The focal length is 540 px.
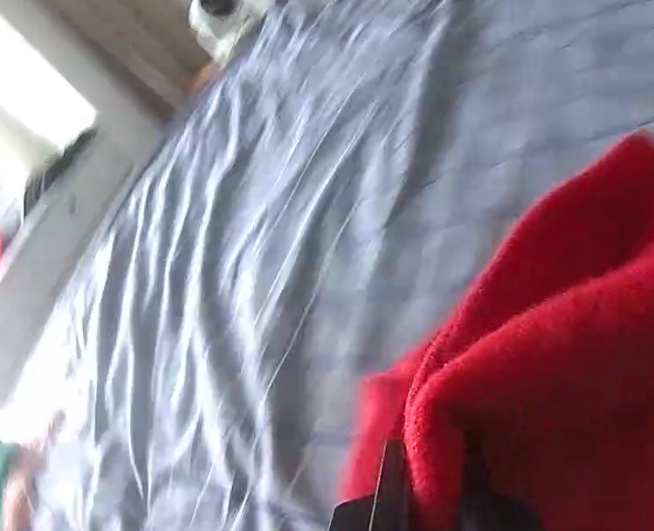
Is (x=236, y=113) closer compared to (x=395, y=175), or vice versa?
(x=395, y=175)

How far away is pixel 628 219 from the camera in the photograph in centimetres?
15.9

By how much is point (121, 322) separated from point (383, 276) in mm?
379

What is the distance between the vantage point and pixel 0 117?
221.4cm

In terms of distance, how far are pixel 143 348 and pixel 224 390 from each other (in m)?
0.185

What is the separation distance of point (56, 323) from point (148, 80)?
1.583 m

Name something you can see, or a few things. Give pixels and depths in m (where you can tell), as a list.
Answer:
- red sweater [650,381]
- checked duvet [388,84]: 0.563 m

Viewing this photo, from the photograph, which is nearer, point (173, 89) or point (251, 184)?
point (251, 184)

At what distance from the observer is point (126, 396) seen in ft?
1.646

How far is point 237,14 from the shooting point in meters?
1.882

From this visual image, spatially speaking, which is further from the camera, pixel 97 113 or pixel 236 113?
pixel 97 113

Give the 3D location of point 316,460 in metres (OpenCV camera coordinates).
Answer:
(-0.008, 0.111, 0.296)

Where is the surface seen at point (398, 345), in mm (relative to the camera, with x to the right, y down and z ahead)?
(42, 47, 311)

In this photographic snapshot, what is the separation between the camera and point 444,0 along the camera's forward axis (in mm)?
635

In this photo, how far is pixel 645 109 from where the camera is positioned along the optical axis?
11.43 inches

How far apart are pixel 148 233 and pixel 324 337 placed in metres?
0.467

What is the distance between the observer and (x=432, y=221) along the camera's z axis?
0.358m

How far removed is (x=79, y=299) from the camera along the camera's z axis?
0.778 metres
